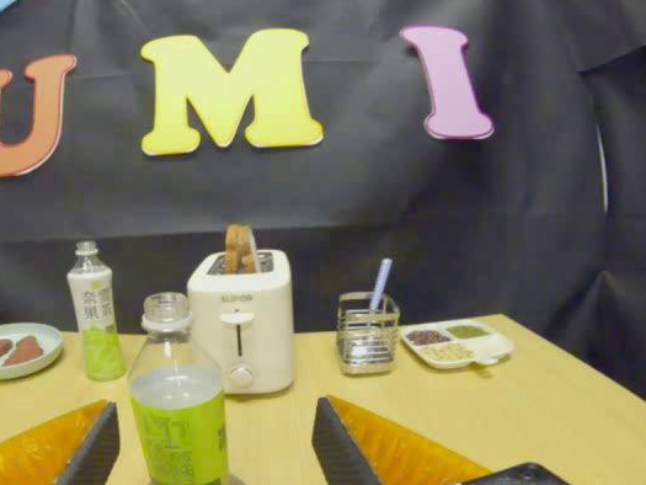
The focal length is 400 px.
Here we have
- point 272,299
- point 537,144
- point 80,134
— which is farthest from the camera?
point 537,144

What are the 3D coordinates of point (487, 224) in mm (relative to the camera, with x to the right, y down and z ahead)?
(335, -41, 746)

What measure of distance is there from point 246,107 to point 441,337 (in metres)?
0.546

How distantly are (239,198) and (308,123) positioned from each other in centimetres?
20.0

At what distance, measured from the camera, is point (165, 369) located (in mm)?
201

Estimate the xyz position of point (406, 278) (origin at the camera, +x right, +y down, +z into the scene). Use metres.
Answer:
(0.160, 0.076, 0.733)

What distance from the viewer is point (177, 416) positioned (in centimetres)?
19.5

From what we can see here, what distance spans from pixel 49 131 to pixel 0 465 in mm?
758

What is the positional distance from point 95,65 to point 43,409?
700mm

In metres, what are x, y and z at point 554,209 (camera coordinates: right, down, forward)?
(0.524, -0.082, 0.764)

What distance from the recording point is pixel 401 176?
712mm

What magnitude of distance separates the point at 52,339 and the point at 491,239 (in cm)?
82.9

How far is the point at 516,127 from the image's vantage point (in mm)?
737

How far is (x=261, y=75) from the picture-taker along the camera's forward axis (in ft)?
2.181

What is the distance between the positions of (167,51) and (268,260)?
49.5cm

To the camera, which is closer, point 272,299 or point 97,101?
point 272,299

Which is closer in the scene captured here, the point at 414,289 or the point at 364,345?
the point at 364,345

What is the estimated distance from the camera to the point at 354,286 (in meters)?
0.720

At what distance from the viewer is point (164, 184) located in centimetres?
64.9

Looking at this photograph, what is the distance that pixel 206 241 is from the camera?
66.8 centimetres

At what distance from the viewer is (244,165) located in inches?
26.37

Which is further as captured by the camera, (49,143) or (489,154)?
(489,154)

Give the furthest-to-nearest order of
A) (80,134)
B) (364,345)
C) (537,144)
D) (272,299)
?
(537,144) → (80,134) → (364,345) → (272,299)
